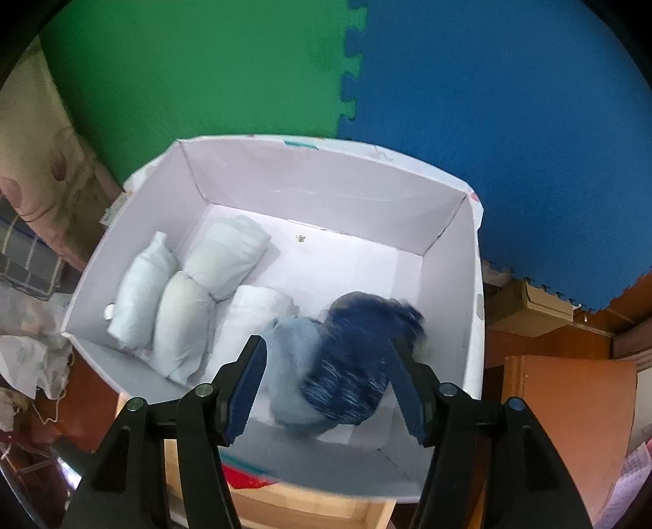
Operator: Verify: pixel (x=438, y=221) has smaller depth from the camera than pixel (x=351, y=237). Yes or no?
Robot: yes
Operator: Which is closer: pixel (x=265, y=216), pixel (x=496, y=338)?
Robot: pixel (x=265, y=216)
Operator: Of pixel (x=511, y=309) and pixel (x=279, y=228), which has the smaller depth?
Robot: pixel (x=279, y=228)
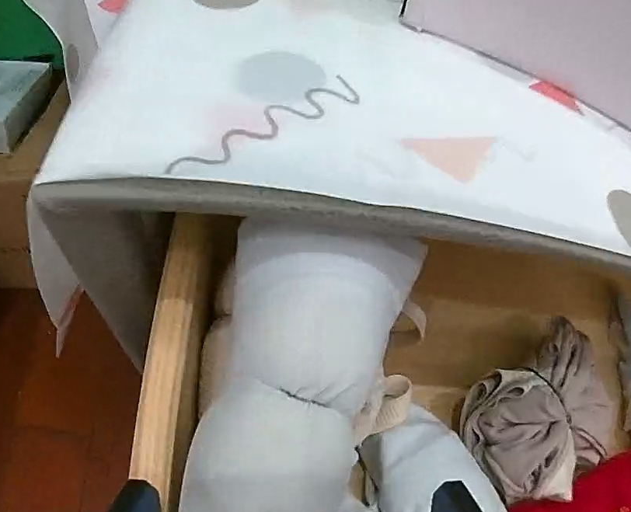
Operator: Verify: pixel (x=457, y=343) has smaller depth from the camera than pixel (x=377, y=215). Yes or no?
Robot: no
Operator: Which is closer: pixel (x=449, y=28), pixel (x=166, y=498)?
Robot: pixel (x=166, y=498)
Operator: Of pixel (x=97, y=506) and pixel (x=346, y=301), which has the smaller depth?
Robot: pixel (x=346, y=301)
